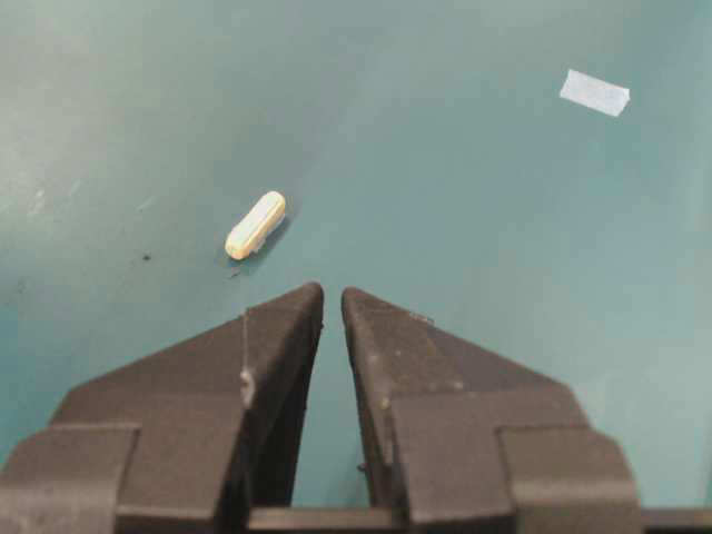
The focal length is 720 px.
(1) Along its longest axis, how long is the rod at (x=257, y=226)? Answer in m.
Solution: 0.027
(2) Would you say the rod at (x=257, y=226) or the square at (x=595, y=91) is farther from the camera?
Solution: square
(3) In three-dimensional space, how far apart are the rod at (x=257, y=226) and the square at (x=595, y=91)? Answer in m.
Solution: 0.159
